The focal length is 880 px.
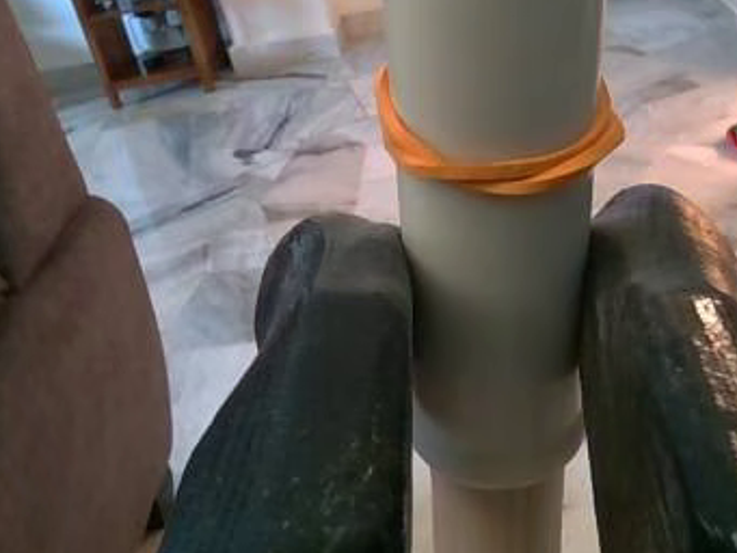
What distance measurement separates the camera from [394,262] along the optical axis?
0.09 metres

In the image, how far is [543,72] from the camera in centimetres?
7.4

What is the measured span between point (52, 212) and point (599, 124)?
0.87 metres

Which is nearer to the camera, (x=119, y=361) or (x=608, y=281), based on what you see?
(x=608, y=281)

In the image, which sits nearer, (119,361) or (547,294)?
(547,294)

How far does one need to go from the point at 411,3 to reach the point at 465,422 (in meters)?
0.05

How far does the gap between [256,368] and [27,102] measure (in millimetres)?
870

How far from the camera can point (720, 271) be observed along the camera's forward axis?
8.3 cm

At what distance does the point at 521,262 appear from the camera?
84 mm

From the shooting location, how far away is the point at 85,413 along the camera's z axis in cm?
86.7

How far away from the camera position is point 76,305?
0.87 m

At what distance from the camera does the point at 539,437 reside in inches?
4.01

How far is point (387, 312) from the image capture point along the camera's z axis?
83 millimetres

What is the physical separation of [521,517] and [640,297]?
4.5 cm

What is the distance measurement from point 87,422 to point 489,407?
826 millimetres

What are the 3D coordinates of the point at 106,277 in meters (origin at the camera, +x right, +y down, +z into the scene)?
(-0.265, -0.001, 0.921)

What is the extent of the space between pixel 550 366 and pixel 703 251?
0.067 ft

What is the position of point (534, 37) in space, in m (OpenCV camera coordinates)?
(0.014, -0.020, 0.072)

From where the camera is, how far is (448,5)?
71mm

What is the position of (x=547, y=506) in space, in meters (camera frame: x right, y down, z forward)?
(0.023, 0.030, 0.115)

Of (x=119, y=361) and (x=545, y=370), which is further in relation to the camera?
(x=119, y=361)
